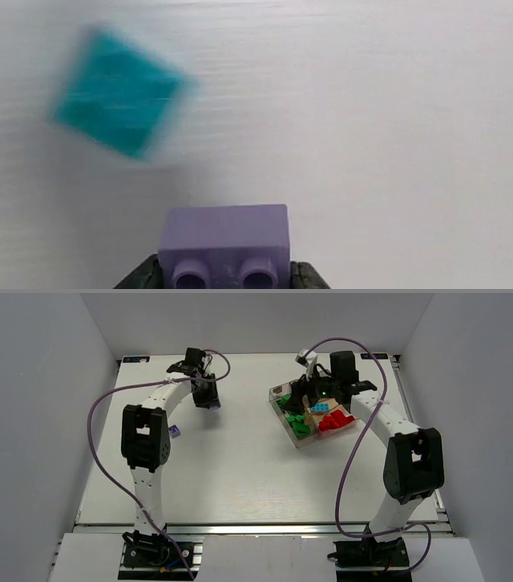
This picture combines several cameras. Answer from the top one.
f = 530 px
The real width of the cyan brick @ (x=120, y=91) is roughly 3cm.
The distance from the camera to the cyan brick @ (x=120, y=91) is 16cm.
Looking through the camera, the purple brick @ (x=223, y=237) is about 13cm away.
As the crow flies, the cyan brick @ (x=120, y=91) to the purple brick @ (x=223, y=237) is 6cm.
